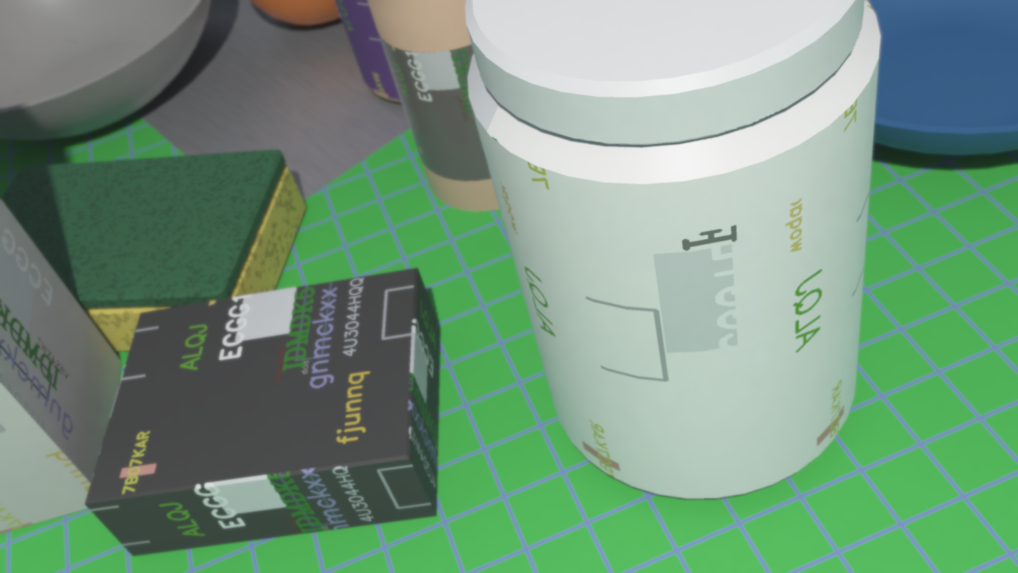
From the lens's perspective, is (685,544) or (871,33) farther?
(685,544)

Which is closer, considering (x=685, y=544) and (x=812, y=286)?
(x=812, y=286)

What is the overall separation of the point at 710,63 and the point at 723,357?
2.98 inches

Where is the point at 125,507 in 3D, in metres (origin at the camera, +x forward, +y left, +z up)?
(0.291, 0.107, -0.062)

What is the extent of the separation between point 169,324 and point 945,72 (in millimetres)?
288

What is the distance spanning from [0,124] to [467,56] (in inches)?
8.52

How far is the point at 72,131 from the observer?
17.69 inches

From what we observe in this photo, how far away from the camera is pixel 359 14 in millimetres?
409

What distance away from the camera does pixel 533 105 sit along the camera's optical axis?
7.99 inches

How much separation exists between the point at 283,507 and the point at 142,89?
232 mm

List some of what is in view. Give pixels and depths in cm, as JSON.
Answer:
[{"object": "box", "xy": [274, 417], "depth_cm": 29.6}]

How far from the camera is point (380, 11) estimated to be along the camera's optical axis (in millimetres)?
335

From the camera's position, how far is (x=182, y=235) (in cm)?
36.3

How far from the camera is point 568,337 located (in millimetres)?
251

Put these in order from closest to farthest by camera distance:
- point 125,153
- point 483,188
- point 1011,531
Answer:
1. point 1011,531
2. point 483,188
3. point 125,153

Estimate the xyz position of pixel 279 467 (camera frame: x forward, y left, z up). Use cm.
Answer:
(28.4, 6.3, -4.9)

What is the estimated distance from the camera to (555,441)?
310 mm

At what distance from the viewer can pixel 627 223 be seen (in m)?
0.209
